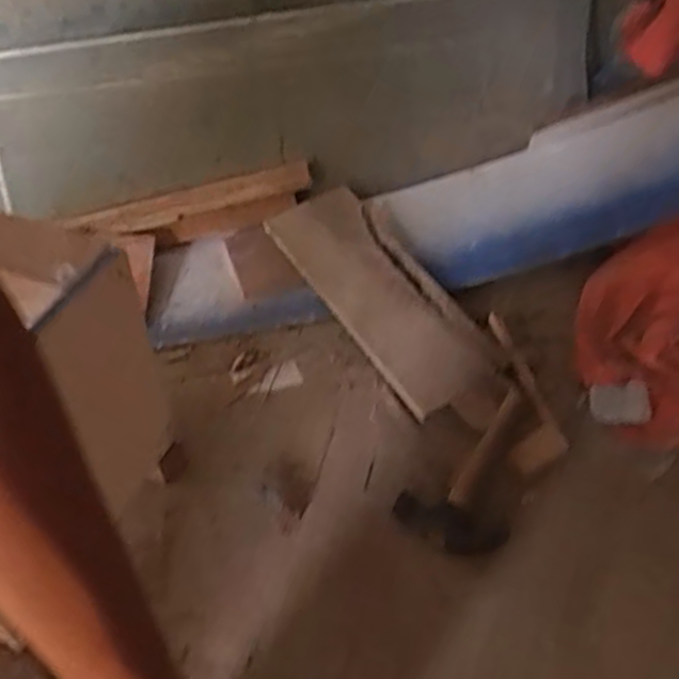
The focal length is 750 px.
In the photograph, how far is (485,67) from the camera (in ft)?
4.30

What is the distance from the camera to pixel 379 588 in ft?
2.67

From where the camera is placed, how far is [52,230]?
25.63 inches

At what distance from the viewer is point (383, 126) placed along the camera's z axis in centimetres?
132.5

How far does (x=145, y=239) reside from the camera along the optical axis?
44.33 inches

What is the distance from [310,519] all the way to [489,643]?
241 millimetres

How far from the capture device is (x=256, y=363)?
1026mm

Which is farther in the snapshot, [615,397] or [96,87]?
[96,87]

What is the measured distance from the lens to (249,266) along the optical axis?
3.716 feet

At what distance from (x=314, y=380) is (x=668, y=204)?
0.68m

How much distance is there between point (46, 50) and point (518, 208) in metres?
0.79

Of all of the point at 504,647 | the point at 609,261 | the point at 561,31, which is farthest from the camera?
the point at 561,31

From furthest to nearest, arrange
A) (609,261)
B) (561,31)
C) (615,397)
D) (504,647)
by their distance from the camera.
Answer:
(561,31), (609,261), (615,397), (504,647)

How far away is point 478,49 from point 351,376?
654mm

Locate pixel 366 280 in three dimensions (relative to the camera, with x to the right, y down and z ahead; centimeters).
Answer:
(3.9, -8.6, 109.2)

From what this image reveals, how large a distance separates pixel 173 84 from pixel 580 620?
36.49 inches

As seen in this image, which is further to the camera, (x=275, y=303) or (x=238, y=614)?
(x=275, y=303)

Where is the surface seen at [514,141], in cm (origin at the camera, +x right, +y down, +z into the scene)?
(30.7, -34.8, 132.9)

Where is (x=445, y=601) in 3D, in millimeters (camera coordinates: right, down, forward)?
(114, 282, 798)

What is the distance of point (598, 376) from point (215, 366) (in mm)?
524

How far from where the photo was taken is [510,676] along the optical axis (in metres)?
0.74

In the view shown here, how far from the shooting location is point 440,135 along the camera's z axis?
1.34 metres

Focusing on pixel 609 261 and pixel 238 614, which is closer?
pixel 238 614
